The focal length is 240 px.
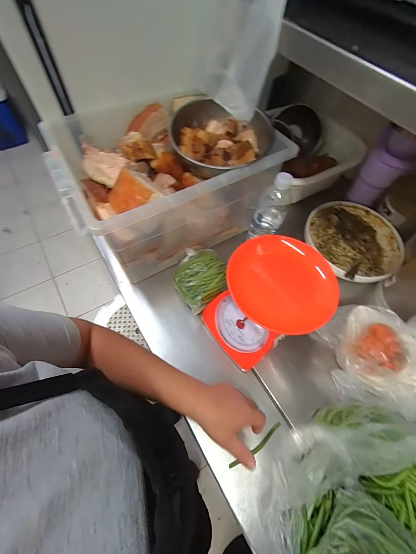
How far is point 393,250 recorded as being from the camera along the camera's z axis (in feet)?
1.893

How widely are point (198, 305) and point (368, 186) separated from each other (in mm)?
538

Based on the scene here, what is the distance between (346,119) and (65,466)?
1.013m

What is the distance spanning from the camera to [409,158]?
0.527 m

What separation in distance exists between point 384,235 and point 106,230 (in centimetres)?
63.2

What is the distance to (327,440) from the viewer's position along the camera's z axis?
0.310 m

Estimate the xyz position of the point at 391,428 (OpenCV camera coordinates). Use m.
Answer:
(0.264, 0.218, 0.350)

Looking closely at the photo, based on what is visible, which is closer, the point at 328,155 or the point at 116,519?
the point at 116,519

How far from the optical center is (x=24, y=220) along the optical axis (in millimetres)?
1578

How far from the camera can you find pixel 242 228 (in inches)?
23.82

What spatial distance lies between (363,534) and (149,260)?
19.10 inches

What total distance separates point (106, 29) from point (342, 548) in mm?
713

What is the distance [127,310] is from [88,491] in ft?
2.244

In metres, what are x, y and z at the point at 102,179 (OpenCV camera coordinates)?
(-0.206, -0.190, 0.474)

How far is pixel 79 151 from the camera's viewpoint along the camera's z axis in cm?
49.1

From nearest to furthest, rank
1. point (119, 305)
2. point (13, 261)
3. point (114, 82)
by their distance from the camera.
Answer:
1. point (114, 82)
2. point (119, 305)
3. point (13, 261)

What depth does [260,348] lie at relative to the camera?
1.374ft

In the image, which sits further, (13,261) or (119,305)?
(13,261)

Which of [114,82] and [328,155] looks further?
[328,155]

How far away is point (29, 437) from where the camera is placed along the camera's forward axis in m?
0.164

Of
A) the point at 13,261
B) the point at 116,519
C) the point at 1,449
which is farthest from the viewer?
the point at 13,261

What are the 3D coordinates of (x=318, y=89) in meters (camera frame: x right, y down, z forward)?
(0.342, -0.582, 0.757)

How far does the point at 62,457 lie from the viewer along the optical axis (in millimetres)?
171
